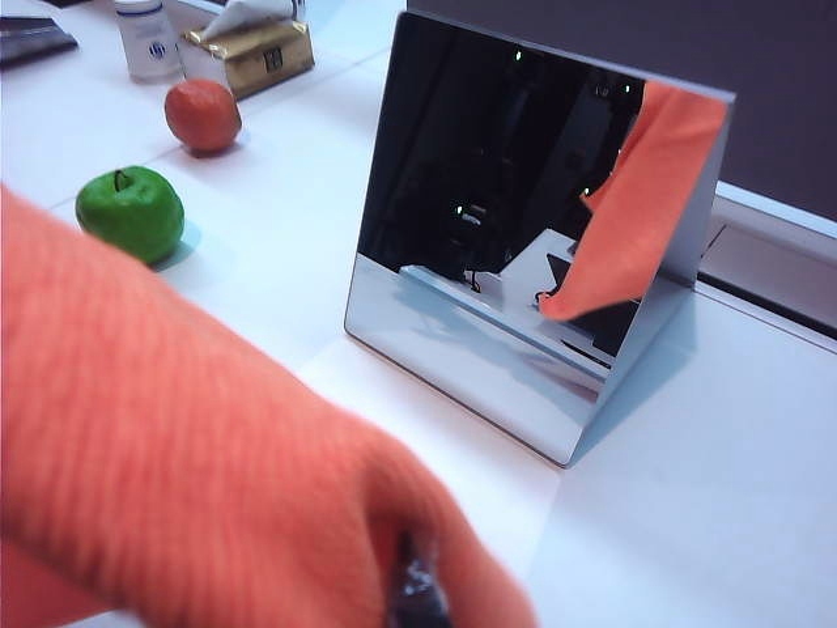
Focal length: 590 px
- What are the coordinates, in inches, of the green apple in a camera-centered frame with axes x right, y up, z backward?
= [-9.1, 3.2, -18.4]
